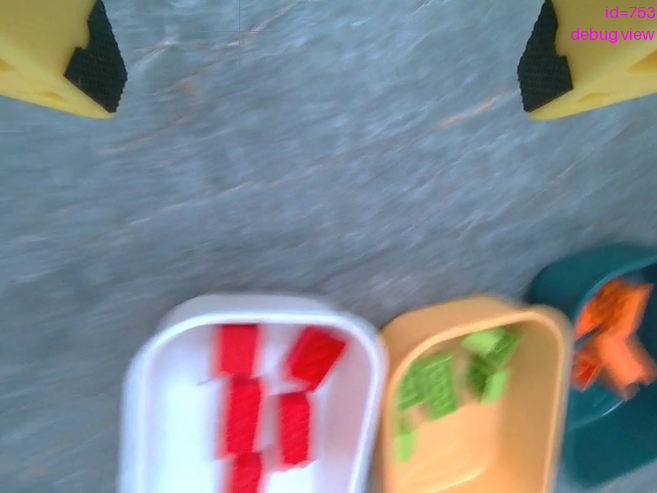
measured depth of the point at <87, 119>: 0.245 meters
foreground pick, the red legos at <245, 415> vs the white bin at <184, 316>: the white bin
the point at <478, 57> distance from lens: 0.305 meters
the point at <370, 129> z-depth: 0.297 meters
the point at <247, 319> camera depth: 0.241 meters
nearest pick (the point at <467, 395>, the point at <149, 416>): the point at <149, 416>
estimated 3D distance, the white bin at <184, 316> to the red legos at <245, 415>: 0.116 meters
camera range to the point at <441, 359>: 0.359 meters
